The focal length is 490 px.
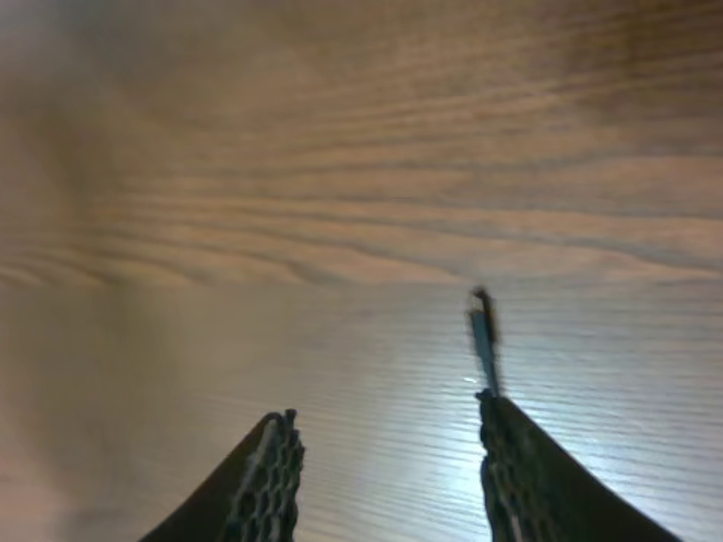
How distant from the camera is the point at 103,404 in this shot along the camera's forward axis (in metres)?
0.383

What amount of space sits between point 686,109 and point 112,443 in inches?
16.78

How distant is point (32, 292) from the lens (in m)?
0.410

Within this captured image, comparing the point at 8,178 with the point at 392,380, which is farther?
the point at 8,178

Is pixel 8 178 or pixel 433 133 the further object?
pixel 8 178

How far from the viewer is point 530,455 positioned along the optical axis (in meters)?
0.071

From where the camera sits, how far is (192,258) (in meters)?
0.322

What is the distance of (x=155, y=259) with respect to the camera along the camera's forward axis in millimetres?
338

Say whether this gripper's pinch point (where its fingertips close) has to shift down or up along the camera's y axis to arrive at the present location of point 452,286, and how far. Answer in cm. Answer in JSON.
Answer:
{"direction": "up", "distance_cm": 2.7}

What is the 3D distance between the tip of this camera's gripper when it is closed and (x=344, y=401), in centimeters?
19.0

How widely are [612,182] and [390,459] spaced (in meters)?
0.181

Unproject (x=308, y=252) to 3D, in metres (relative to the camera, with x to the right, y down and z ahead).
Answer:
(-0.030, -0.011, 0.280)

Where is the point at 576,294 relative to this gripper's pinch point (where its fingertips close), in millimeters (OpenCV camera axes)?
(95, -24, 122)

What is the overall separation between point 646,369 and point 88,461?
412 millimetres

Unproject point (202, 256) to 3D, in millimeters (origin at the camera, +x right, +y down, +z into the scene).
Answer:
(-102, -9, 318)

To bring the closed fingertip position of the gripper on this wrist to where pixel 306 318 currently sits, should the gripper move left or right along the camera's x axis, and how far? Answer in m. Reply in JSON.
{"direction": "left", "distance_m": 0.034}

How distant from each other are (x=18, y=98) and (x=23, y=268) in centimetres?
13.7

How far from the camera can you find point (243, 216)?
29.9cm

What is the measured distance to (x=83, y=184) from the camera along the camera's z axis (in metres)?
0.364

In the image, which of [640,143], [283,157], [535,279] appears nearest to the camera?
[640,143]

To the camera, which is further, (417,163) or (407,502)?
(407,502)

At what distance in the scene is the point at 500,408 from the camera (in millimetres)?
86

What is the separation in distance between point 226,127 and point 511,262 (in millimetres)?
186

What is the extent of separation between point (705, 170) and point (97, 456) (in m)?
0.447

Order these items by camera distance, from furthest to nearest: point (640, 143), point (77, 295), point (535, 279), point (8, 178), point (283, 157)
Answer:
point (8, 178) → point (77, 295) → point (283, 157) → point (535, 279) → point (640, 143)

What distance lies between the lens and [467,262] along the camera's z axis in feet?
0.782

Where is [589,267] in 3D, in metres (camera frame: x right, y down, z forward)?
(0.101, -0.002, 0.213)
